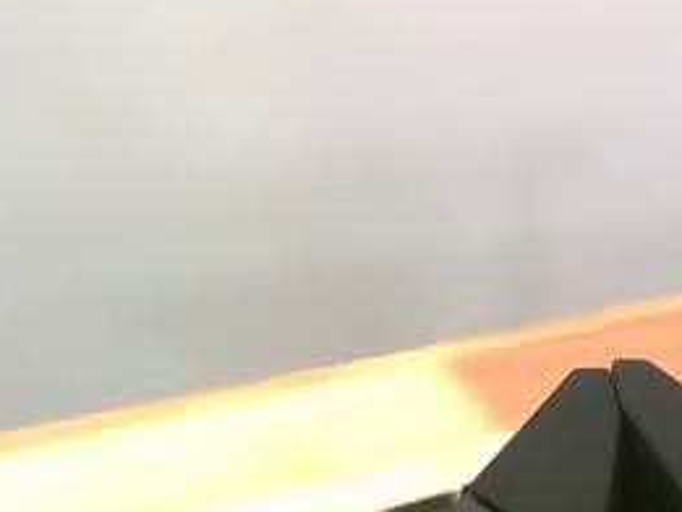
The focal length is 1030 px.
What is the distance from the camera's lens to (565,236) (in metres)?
1.246

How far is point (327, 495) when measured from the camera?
48.4 cm

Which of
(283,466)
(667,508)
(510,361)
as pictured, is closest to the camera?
(667,508)

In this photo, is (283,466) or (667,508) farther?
(283,466)

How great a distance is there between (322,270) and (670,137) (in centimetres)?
45.8

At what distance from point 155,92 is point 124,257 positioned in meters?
0.173

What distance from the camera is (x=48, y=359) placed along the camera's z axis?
1101mm

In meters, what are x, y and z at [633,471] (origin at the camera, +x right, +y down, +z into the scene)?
(0.024, 0.018, 0.083)

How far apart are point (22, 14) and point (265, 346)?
0.433 metres

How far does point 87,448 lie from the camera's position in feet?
1.701

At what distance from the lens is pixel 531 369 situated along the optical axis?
1.894 ft

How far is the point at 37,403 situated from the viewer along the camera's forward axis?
1.119 meters

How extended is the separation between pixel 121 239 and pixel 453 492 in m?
0.657

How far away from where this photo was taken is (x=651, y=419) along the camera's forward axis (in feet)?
0.282

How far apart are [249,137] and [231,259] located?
0.450 feet

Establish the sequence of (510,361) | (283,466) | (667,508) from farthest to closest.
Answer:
(510,361)
(283,466)
(667,508)

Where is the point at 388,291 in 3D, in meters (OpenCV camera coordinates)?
(0.057, 0.040, 1.201)

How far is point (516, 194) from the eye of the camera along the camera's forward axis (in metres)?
1.197

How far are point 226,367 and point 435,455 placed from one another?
0.686 m

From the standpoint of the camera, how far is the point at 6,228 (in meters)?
1.028

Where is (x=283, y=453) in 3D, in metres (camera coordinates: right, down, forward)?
(-0.026, 0.095, 0.513)
